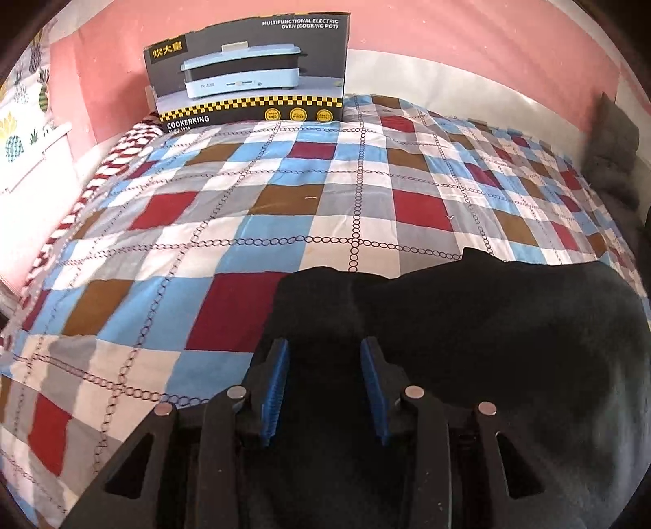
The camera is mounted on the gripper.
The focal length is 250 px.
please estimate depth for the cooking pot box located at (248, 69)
Roughly 333 millimeters.
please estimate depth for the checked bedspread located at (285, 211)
Roughly 253 millimeters.
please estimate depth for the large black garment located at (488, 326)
Roughly 137 millimeters.
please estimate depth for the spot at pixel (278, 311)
Roughly 150 millimeters.
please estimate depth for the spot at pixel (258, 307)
Roughly 180 millimeters.
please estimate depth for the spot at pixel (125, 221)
Roughly 239 millimeters.
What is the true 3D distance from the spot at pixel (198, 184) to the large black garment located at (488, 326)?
Roughly 347 millimeters.
